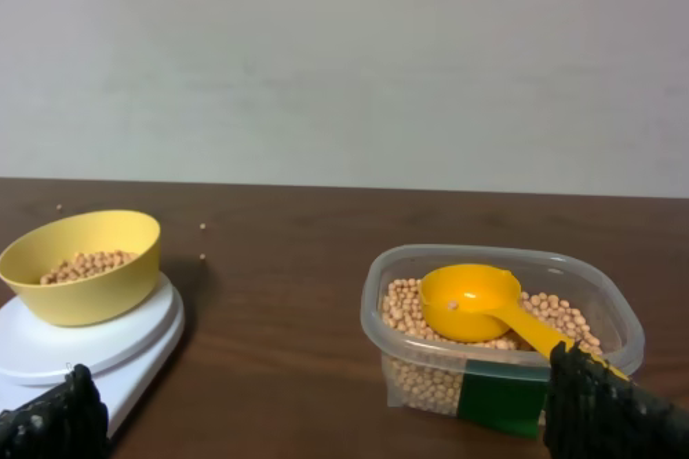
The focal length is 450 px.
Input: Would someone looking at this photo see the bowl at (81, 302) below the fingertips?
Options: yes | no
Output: no
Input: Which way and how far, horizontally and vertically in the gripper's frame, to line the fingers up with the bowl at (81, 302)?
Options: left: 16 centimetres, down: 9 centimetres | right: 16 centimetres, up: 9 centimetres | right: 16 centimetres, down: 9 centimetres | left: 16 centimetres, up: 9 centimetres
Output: left: 16 centimetres, down: 9 centimetres
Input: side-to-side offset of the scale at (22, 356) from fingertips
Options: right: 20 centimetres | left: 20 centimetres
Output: left: 20 centimetres
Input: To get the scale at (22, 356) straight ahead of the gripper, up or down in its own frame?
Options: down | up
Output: down
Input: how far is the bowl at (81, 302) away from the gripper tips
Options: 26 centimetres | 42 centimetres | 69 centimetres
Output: 26 centimetres
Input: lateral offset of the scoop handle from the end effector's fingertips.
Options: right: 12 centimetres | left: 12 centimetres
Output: right: 12 centimetres
